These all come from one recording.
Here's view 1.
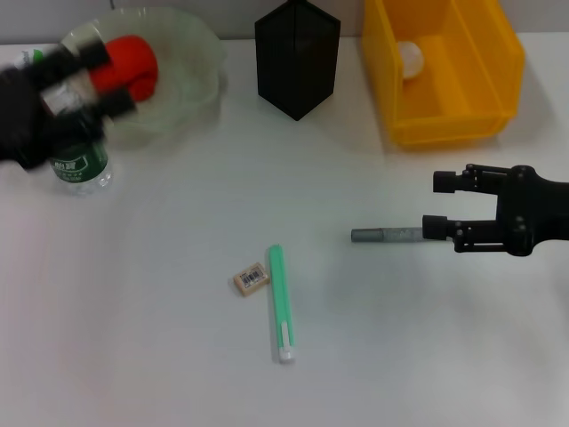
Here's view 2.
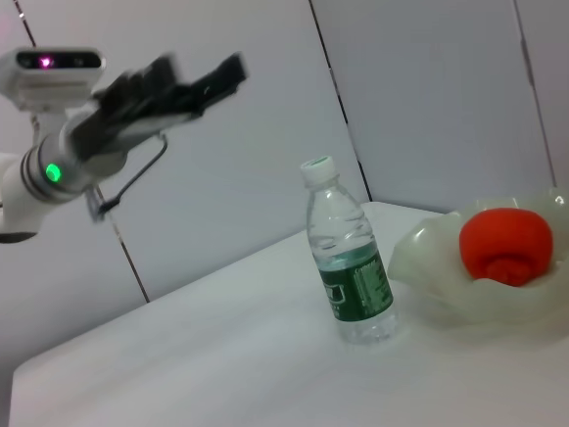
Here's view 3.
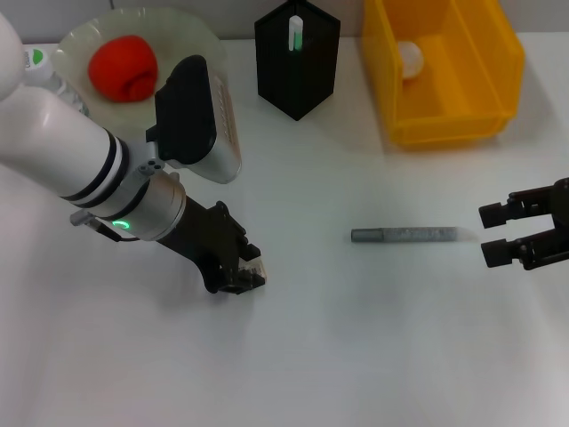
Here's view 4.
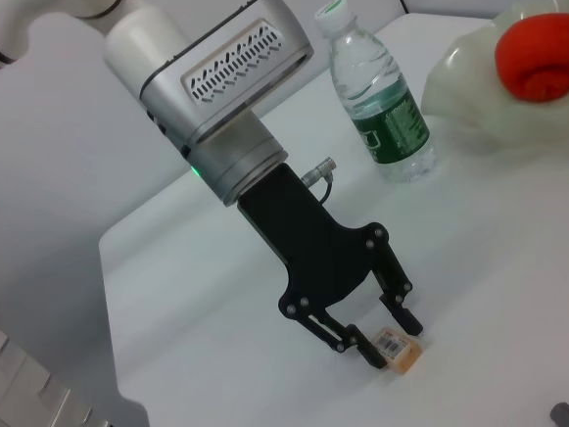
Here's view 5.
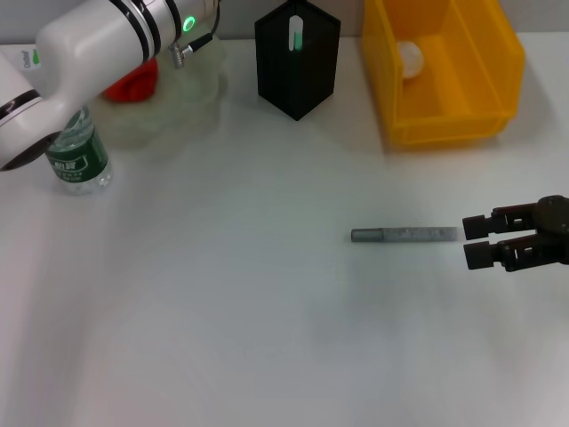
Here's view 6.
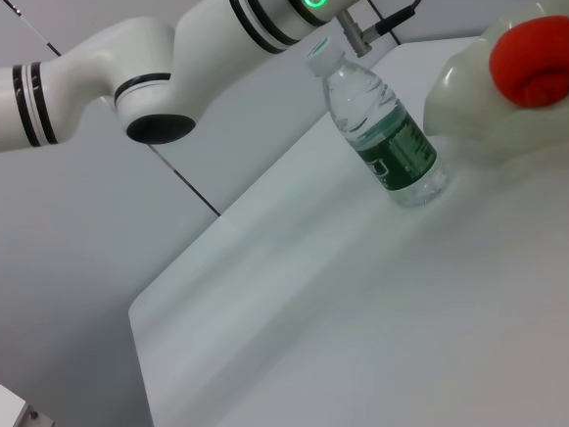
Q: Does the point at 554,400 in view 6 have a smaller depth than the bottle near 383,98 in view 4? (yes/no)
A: yes
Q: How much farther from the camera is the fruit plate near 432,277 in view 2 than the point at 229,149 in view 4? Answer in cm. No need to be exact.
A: 24 centimetres
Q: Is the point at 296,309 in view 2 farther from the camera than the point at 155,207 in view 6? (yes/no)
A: no
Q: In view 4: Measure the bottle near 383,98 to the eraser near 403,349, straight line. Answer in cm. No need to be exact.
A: roughly 23 centimetres
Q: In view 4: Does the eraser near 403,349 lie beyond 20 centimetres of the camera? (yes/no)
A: yes
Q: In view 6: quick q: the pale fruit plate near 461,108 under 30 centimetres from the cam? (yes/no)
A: no
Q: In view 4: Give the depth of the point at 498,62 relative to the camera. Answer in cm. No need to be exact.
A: roughly 57 centimetres
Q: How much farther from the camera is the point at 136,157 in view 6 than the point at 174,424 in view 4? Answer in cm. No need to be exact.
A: 40 centimetres
